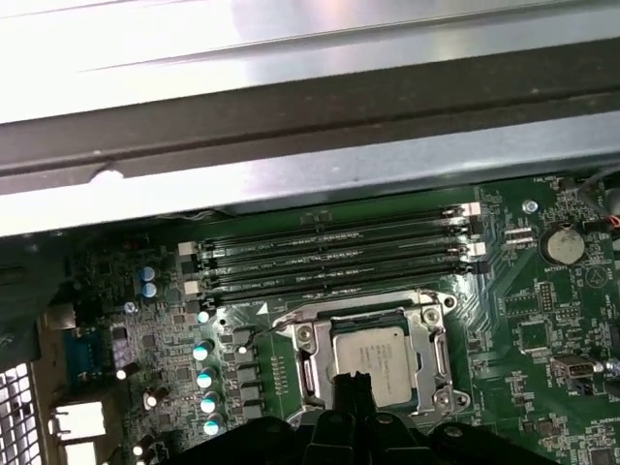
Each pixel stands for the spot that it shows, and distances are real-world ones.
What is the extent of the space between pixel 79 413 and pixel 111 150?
17.6cm

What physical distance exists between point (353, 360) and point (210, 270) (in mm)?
91

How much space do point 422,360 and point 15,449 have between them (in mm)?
196

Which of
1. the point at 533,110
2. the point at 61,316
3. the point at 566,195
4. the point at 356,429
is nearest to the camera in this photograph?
the point at 533,110

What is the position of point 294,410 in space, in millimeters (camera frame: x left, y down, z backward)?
(7, 95, -213)

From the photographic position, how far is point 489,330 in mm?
213

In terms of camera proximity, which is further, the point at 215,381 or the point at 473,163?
the point at 215,381

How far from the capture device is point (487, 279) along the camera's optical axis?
8.39 inches

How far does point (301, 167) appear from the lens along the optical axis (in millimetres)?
64

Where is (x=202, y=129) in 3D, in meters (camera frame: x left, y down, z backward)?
(0.017, -0.018, -0.063)

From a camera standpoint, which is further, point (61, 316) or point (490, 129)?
point (61, 316)

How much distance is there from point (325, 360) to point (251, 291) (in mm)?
55

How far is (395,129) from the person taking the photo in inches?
2.50

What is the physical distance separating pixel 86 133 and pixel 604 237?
0.829 feet

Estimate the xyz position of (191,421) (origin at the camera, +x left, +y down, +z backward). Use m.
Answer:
(0.066, 0.102, -0.214)

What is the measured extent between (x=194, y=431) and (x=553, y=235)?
0.743ft

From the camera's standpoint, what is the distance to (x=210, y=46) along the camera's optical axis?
23.4cm

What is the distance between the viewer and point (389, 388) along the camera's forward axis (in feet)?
0.677

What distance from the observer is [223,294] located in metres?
0.210

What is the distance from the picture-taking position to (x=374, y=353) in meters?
0.206

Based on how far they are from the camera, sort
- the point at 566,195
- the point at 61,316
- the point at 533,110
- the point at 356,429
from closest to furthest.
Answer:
1. the point at 533,110
2. the point at 356,429
3. the point at 61,316
4. the point at 566,195

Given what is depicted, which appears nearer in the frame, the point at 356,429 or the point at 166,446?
the point at 356,429

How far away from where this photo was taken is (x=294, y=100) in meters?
0.062
